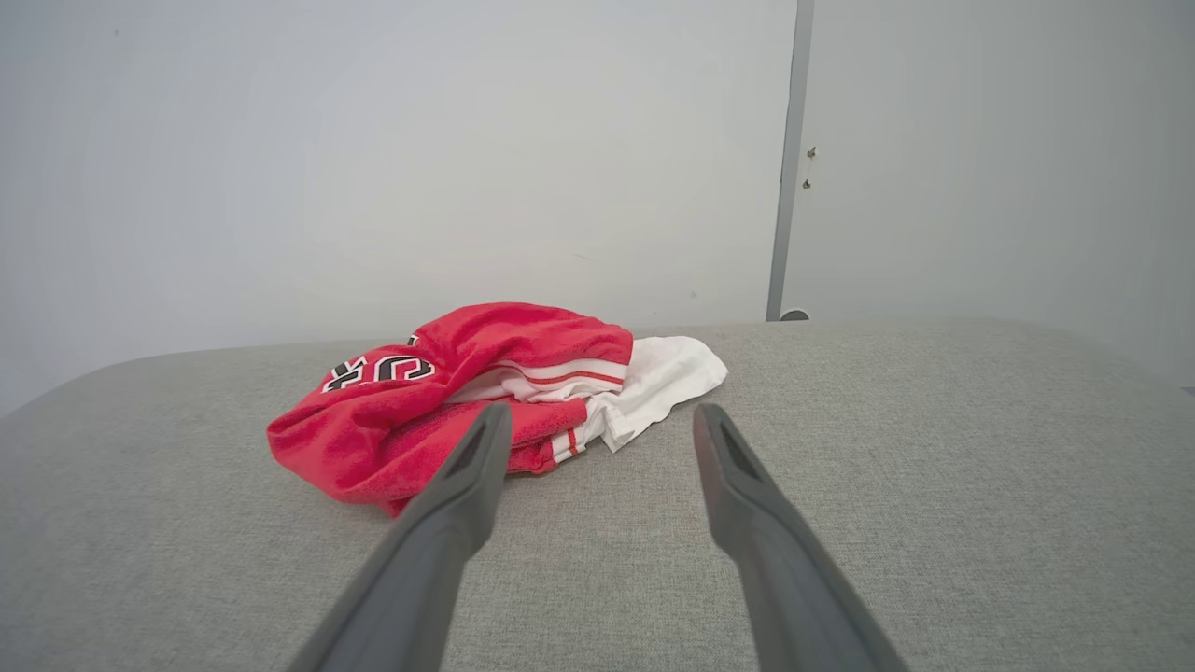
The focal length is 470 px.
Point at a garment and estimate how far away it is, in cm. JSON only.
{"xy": [367, 437], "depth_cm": 23.7}
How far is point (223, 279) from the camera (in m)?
0.665
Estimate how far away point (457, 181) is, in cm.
58.2
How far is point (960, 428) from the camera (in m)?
0.278
